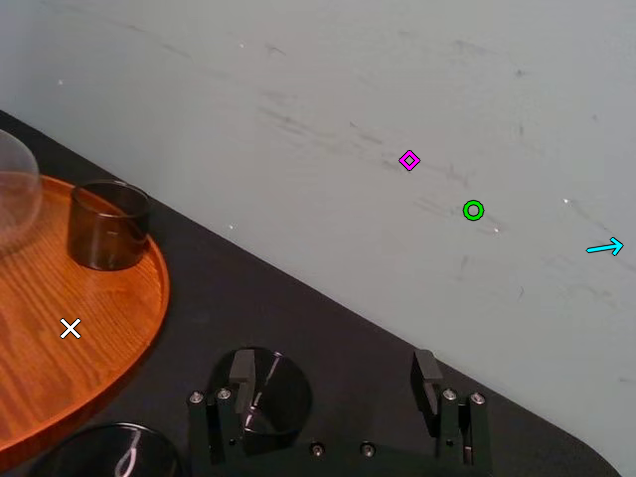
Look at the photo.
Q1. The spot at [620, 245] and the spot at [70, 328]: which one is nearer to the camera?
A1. The spot at [70, 328]

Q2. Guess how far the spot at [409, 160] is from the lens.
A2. 0.38 meters

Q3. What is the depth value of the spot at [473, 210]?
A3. 0.38 meters

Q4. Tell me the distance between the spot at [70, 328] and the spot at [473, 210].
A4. 0.36 meters

